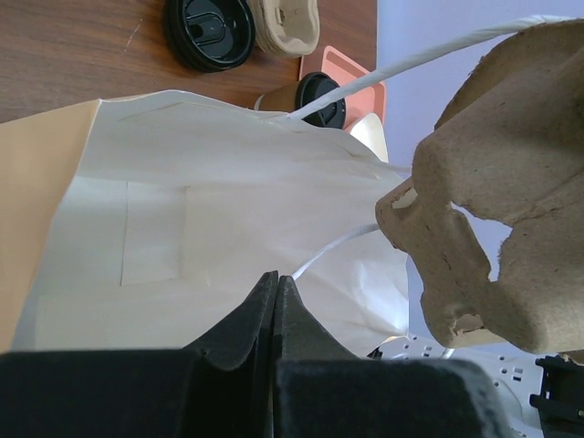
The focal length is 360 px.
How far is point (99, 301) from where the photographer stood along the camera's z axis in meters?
0.337

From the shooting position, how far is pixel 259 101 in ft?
1.556

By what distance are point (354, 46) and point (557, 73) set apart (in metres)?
0.646

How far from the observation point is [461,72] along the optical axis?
2.307 feet

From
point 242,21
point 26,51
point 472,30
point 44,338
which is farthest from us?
point 472,30

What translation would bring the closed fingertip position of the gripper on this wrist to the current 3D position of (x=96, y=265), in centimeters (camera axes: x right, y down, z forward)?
(-18.4, 1.7, 18.8)

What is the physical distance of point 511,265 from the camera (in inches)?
3.29

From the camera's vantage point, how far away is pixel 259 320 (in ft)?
0.306

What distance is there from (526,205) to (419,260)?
0.124 feet

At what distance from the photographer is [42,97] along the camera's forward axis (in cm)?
29.2

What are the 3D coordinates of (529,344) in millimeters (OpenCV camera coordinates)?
(53, 28, 80)

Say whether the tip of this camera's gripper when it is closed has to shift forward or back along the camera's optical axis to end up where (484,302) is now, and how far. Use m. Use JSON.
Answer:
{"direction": "back", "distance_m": 0.058}

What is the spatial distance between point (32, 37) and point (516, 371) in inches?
22.53

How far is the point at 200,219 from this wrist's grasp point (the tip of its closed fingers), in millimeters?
248

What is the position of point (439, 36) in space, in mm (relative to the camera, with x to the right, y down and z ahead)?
(290, -379, 722)

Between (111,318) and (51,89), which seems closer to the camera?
(51,89)

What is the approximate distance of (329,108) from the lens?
43.6cm

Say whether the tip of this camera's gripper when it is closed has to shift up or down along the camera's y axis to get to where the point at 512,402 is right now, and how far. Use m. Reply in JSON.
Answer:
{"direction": "down", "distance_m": 0.174}

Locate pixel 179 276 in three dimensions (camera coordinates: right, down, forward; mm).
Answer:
(-130, 60, 390)

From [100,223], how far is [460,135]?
1.107 ft

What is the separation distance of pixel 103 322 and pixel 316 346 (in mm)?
326

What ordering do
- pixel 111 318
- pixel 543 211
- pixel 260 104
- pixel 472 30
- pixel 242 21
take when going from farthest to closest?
pixel 472 30 > pixel 260 104 > pixel 242 21 > pixel 111 318 > pixel 543 211

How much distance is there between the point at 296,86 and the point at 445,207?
36.8 centimetres

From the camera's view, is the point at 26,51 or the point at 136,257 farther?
the point at 136,257

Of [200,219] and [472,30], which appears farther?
[472,30]

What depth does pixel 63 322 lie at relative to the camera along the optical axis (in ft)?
1.028

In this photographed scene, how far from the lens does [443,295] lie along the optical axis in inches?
4.28
